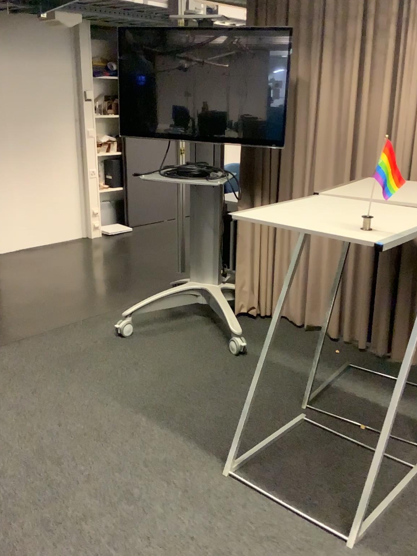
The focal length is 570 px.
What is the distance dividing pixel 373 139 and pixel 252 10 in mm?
1212

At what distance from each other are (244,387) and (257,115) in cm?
156

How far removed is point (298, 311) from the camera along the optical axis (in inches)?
150

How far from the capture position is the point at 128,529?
2071mm

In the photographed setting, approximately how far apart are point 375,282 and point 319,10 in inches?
62.6

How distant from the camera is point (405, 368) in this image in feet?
6.63

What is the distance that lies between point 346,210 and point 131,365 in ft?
5.62

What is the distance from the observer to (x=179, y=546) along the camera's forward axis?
1998mm

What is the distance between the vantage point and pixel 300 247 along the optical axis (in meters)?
3.66

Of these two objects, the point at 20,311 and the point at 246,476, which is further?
the point at 20,311

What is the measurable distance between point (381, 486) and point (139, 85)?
2.63 m

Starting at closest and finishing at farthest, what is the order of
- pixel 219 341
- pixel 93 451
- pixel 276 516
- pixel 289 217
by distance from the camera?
pixel 289 217 < pixel 276 516 < pixel 93 451 < pixel 219 341

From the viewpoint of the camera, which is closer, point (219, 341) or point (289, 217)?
point (289, 217)

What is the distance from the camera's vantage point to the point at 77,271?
196 inches

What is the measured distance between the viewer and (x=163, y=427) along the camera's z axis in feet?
8.83

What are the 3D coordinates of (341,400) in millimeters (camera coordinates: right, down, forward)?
(679, 629, 2932)

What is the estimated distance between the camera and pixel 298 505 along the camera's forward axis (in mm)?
2188

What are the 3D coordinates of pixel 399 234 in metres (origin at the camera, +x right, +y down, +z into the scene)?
(0.62, -0.14, 1.84)

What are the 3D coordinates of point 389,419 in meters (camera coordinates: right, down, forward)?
(0.64, 0.50, 2.01)

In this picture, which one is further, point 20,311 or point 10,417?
point 20,311

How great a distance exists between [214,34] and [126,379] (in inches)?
80.4

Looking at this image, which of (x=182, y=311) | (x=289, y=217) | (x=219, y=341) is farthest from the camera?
(x=182, y=311)

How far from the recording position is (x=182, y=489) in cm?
228
